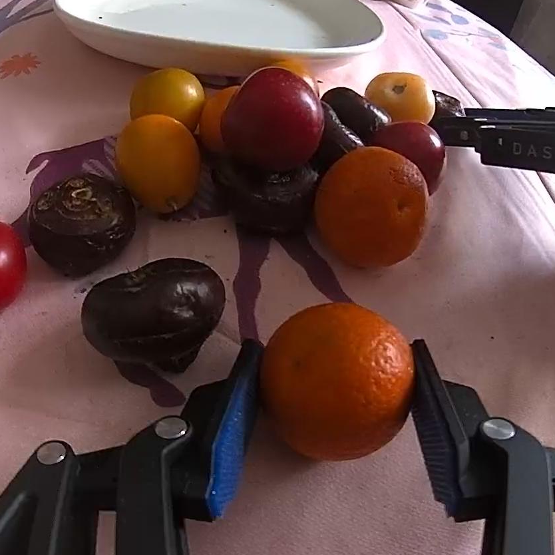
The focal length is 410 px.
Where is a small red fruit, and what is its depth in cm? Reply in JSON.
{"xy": [273, 120], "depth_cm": 13.6}
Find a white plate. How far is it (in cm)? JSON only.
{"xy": [196, 12], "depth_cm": 27.7}
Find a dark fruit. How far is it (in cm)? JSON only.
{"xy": [81, 223], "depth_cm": 11.9}
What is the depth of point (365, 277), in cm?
16.7
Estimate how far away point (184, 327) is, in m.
0.10
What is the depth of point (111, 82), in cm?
19.9
